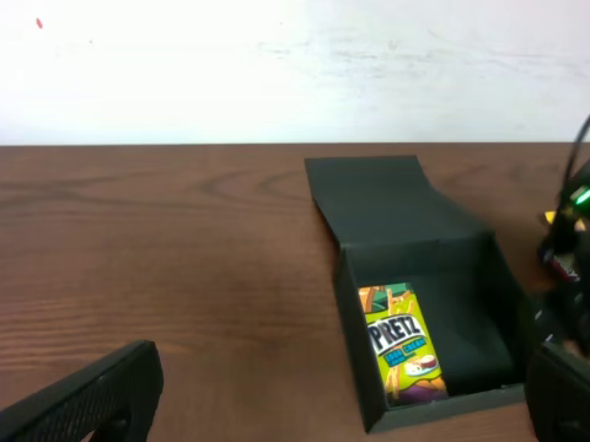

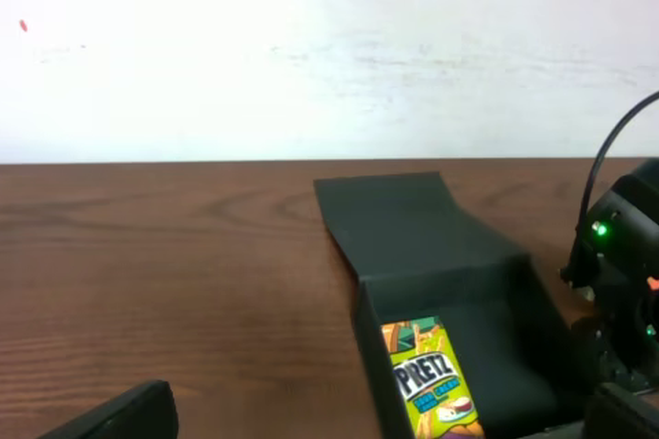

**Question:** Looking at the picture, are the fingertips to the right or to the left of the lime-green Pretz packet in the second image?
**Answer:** Left

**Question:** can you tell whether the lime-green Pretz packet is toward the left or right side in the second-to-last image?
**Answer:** Right

